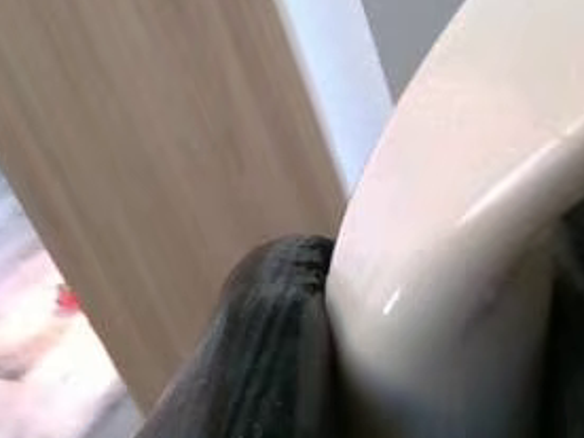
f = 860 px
Prompt: Is the point at x=170, y=409 or the point at x=119, y=13 the nearer one?
Response: point at x=170, y=409

Prompt: I'm checking: the point at x=278, y=30 further than 50 cm from the camera? Return a boolean.
Response: true

Prompt: Would the point at x=187, y=24 be farther from the viewpoint than the point at x=316, y=28? Return a boolean.
Response: true

Prompt: How far off is the point at x=89, y=248 from whoever took this picture in centimetres?
Response: 124.8

Prompt: what is distance of the point at x=106, y=37 to the camera
Give it in centimetres.
Response: 113.3

